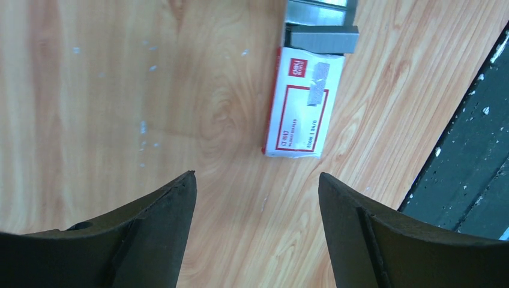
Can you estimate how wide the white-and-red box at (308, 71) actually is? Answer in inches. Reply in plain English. To grasp the white-and-red box at (308, 71), the gripper must open about 1.5 inches.
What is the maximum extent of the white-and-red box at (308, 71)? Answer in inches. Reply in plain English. At its longest, the white-and-red box at (308, 71) measures roughly 2.6 inches.
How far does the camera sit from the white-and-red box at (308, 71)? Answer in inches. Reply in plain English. The camera's distance to the white-and-red box at (308, 71) comes out to 5.9 inches.
